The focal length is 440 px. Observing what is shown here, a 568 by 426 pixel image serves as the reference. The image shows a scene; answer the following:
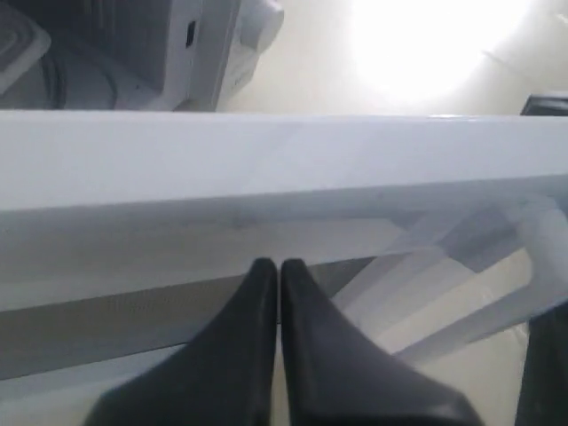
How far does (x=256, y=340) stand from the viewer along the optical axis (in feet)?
0.246

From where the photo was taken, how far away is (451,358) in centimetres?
37.9

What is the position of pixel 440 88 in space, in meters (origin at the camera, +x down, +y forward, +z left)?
(-0.141, 0.591, -0.213)

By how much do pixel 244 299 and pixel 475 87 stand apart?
2.033ft

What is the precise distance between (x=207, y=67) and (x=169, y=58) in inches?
1.63

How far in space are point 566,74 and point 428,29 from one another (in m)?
0.258

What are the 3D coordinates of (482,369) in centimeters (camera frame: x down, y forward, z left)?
(15.2, 38.1, -17.3)

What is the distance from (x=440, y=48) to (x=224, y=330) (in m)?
0.662

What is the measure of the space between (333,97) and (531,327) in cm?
31.7

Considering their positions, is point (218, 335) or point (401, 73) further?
point (401, 73)

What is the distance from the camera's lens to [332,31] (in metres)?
0.593

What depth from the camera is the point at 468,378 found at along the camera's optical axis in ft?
1.224

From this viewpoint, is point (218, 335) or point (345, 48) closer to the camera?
point (218, 335)

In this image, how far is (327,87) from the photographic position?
526 millimetres

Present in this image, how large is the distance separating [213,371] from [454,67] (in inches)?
25.84

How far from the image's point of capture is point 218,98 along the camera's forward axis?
1.254 ft

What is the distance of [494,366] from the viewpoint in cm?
38.7

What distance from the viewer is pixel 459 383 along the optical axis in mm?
369

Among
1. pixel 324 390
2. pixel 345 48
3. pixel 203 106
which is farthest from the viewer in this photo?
pixel 345 48

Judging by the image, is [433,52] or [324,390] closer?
[324,390]

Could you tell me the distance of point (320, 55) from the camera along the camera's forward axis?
558 mm

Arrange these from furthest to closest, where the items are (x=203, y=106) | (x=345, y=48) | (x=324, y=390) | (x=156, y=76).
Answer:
(x=345, y=48)
(x=203, y=106)
(x=156, y=76)
(x=324, y=390)

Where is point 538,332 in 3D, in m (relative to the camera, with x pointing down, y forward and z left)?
(0.134, 0.425, -0.246)
